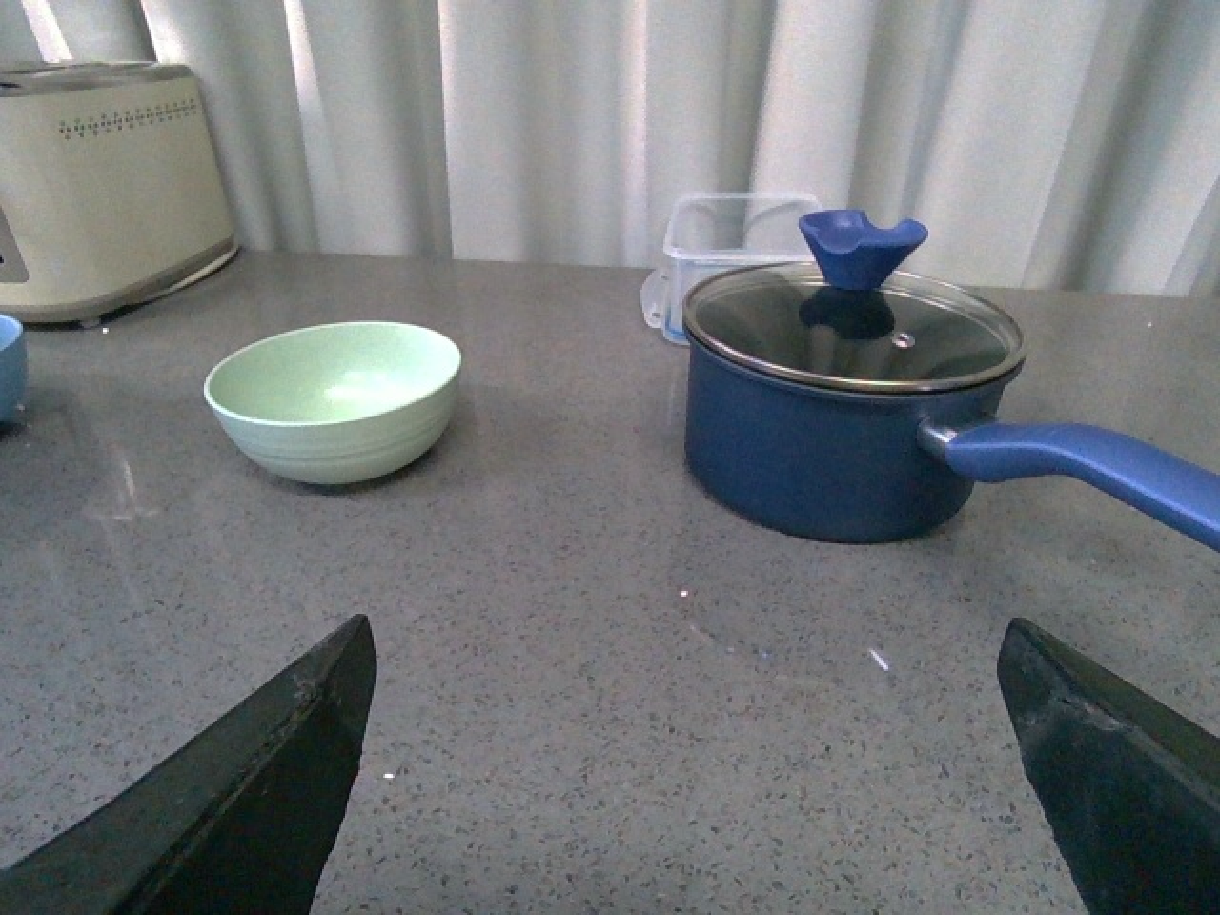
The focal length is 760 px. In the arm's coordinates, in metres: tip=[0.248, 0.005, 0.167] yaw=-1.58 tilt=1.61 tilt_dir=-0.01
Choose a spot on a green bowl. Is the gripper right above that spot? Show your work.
Green bowl: at (328, 401)
Where the gripper would land: below the picture
Offset right in the picture ~ -0.190 m
Offset up in the picture ~ 0.358 m
Picture right, in the arm's axes = (cos(yaw), sin(yaw)) = (cos(-1.58), sin(-1.58)) = (-0.009, -1.000)
Picture up, in the arm's axes = (-sin(yaw), cos(yaw)) = (1.000, -0.009)
Move = offset right * picture right + offset up * picture up = -0.190 * (-0.009, -1.000) + 0.358 * (1.000, -0.009) = (0.360, 0.187) m
Target = tip + move = (0.248, 0.005) + (0.360, 0.187) = (0.608, 0.192) m
Distance to move = sqrt(0.360**2 + 0.187**2) = 0.406 m
Lined up (within 0.02 m)? 0.406 >= 0.02, so no
